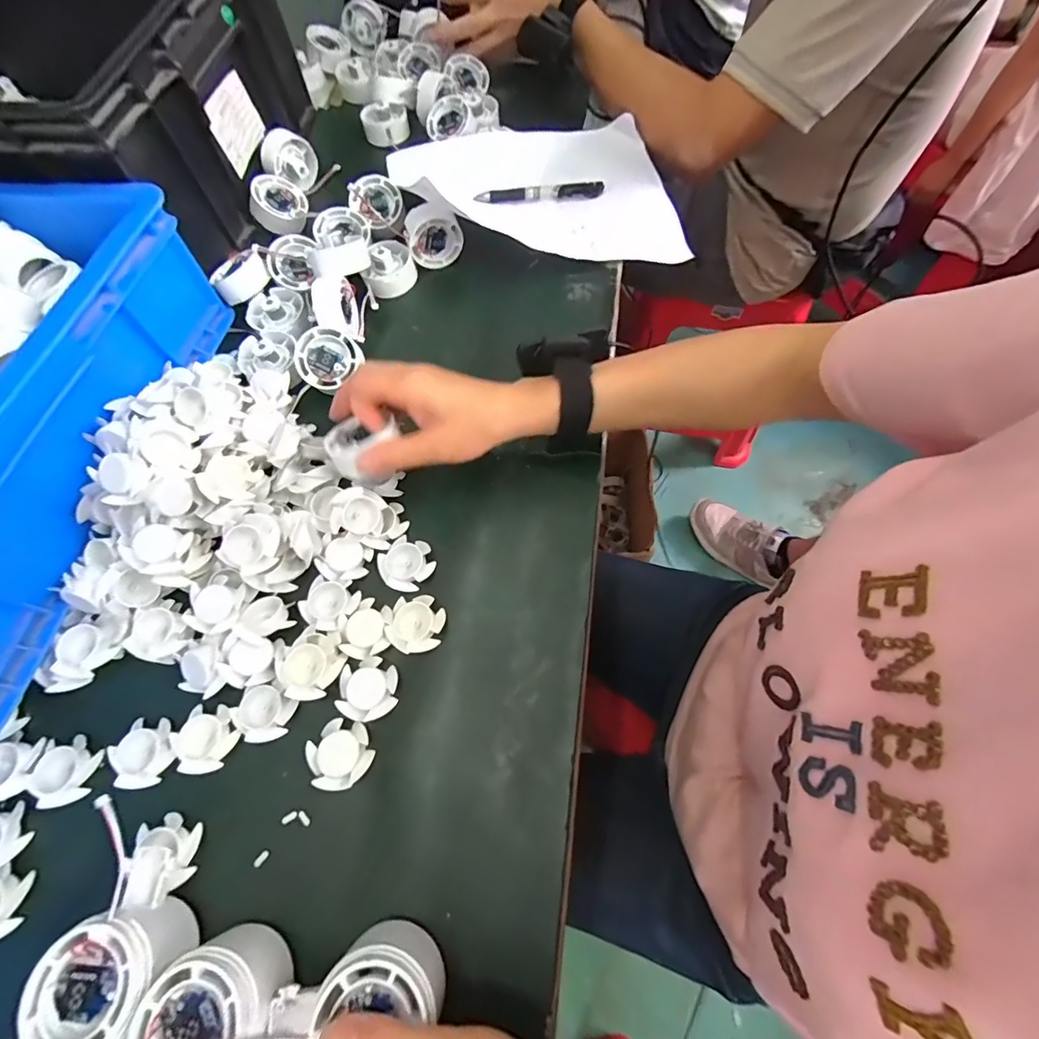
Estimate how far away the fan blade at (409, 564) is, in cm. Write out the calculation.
Opposite edges: (376, 564), (435, 564)
Real size across the line of sight ≈ 4.5 cm
Apparent size = 435 - 376 = 59 px
Focal length ≈ 490 px
Depth = focal length * real size / apparent size = 490 * 4.5 / 59 = 37.4 cm
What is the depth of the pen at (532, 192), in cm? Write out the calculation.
Opposite edges: (474, 197), (604, 189)
Real size across the line of sight ≈ 14.2 cm
Apparent size = sqrt((604 - 474)^2 + (197 - 189)^2) = 130 px
Depth = focal length * real size / apparent size = 490 * 14.2 / 130 = 53.5 cm
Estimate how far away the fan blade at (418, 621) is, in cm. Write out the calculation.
Opposite edges: (385, 619), (446, 619)
Real size across the line of sight ≈ 4.3 cm
Apparent size = 446 - 385 = 61 px
Depth = focal length * real size / apparent size = 490 * 4.3 / 61 = 34.5 cm
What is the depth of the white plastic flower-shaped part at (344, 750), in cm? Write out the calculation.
Opposite edges: (338, 717), (338, 792)
Real size across the line of sight ≈ 4.9 cm
Apparent size = 792 - 717 = 75 px
Depth = focal length * real size / apparent size = 490 * 4.9 / 75 = 32.0 cm
